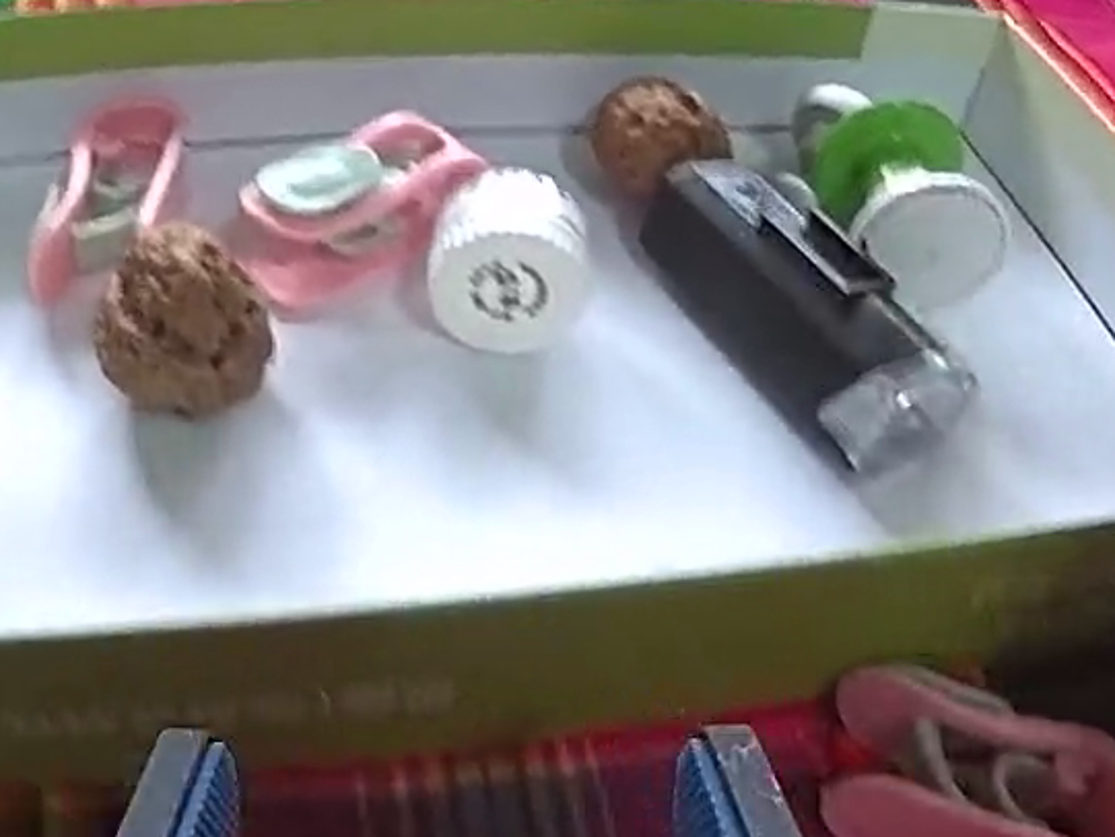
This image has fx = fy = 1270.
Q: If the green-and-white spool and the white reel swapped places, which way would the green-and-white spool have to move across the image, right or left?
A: left
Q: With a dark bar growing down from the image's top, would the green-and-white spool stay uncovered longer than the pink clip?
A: no
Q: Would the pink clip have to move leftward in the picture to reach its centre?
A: yes
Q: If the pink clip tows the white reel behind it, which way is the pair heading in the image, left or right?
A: right
